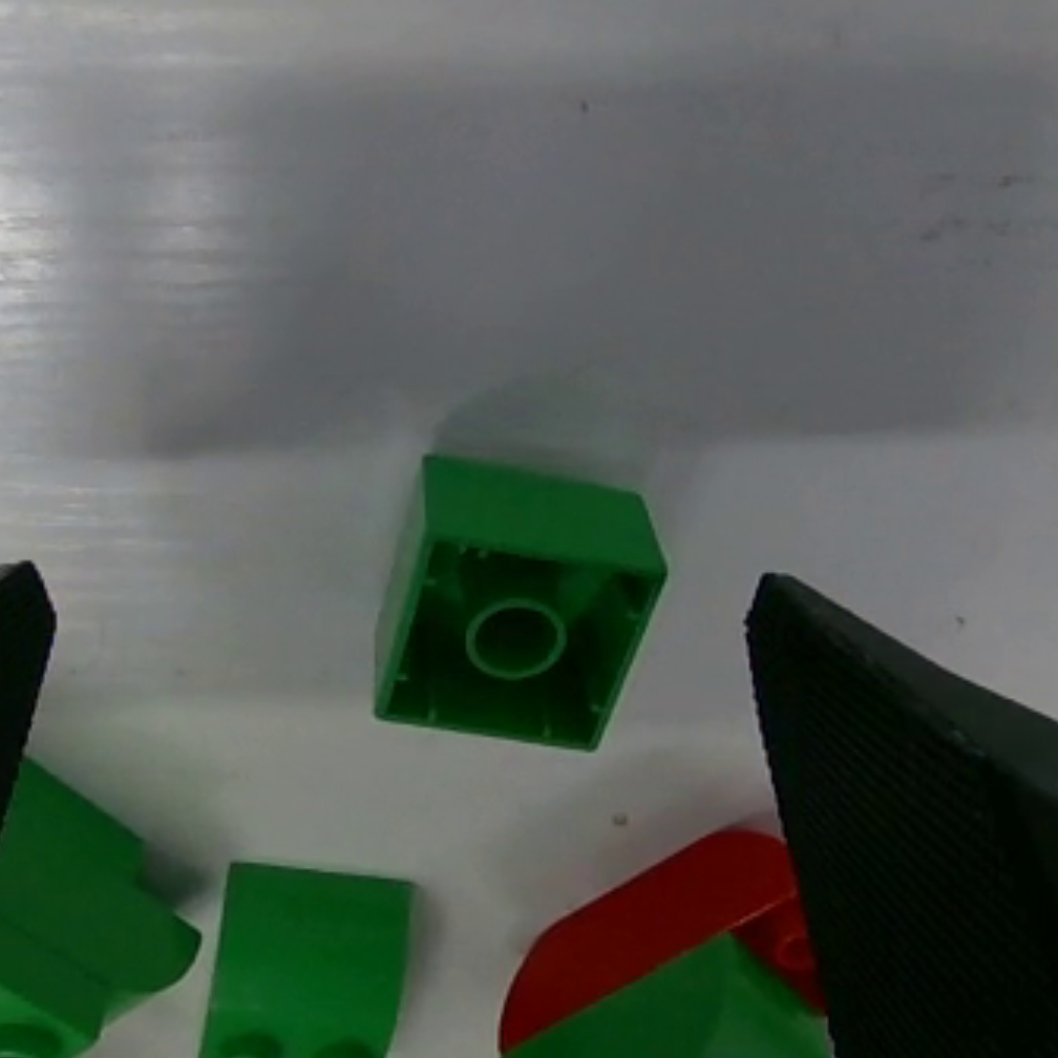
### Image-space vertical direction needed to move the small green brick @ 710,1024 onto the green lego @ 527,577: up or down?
up

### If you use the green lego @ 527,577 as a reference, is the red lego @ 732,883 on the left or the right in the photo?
right

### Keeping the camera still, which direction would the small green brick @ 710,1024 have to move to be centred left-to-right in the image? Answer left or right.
left

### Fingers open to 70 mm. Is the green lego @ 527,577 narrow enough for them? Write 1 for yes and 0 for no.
1

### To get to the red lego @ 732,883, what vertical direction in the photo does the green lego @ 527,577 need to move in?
down

